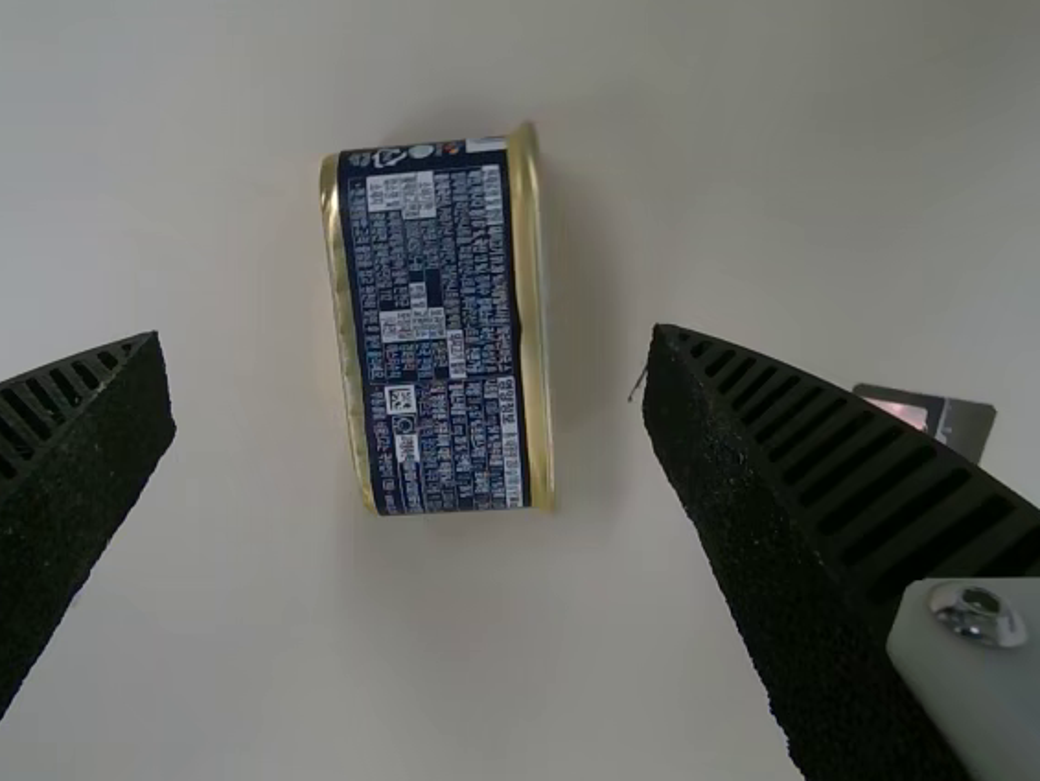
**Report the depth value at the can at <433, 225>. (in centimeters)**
Estimated at 16.5 cm.

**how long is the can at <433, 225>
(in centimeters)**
8.9 cm.

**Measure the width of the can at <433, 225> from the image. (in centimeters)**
4.9 cm, roughly.

